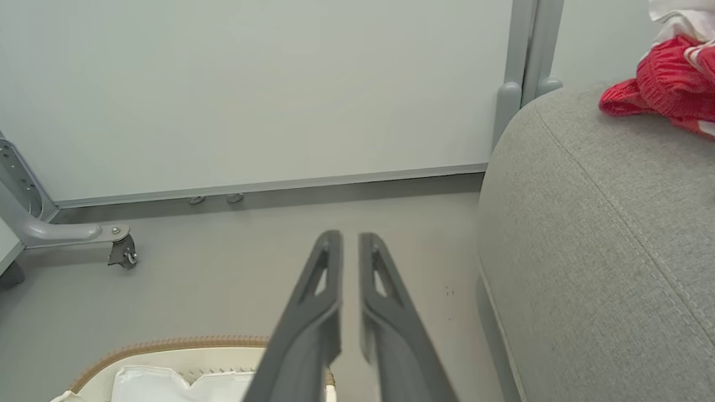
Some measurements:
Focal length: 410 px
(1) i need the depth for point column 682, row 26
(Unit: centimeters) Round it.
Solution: 32 centimeters
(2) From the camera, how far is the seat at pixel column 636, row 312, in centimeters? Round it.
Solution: 26 centimeters
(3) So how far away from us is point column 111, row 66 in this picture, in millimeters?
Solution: 699 millimeters
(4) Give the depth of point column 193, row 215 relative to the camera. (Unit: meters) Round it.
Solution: 0.92 meters
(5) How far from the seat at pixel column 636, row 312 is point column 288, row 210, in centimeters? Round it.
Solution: 72 centimeters
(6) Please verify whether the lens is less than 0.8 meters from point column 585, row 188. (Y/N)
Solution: Y
